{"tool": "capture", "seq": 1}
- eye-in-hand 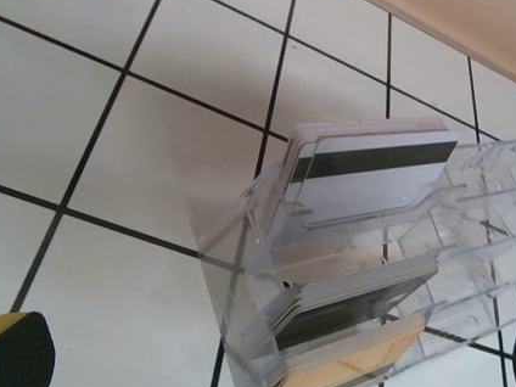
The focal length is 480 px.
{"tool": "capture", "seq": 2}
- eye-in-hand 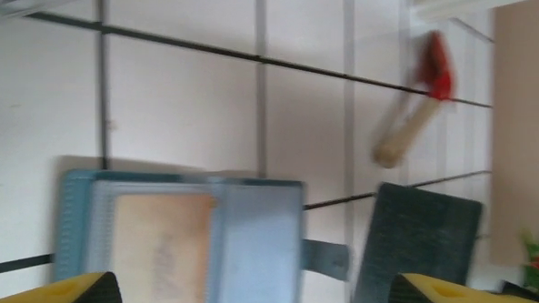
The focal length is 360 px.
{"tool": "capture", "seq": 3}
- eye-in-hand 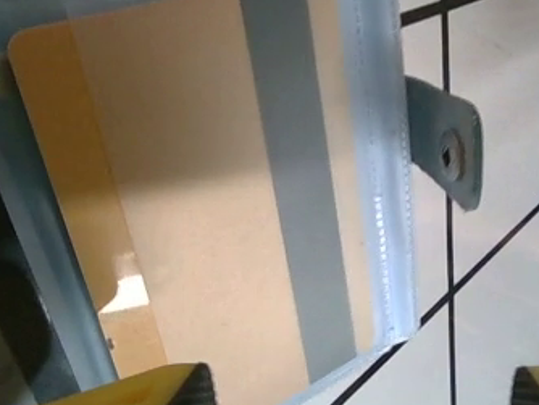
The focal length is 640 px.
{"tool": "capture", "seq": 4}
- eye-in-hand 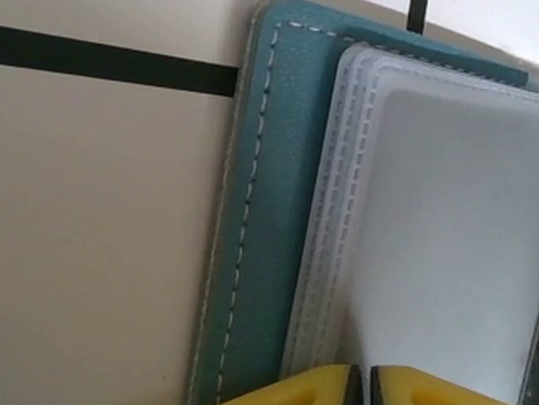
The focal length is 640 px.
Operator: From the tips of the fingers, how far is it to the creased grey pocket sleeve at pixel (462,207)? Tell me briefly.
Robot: About 3.3 cm straight-line.
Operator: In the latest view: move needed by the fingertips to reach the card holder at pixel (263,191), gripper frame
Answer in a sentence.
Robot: Go 1.3 cm left, 3.1 cm up and 0.6 cm forward.
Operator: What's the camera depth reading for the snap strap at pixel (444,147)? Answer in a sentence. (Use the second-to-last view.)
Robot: I'd say 14.2 cm.
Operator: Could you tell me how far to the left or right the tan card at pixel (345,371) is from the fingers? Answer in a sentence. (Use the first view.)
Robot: My estimate is 3.1 cm right.
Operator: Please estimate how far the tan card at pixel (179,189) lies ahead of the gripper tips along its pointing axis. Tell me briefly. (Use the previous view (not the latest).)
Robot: Approximately 2.4 cm.
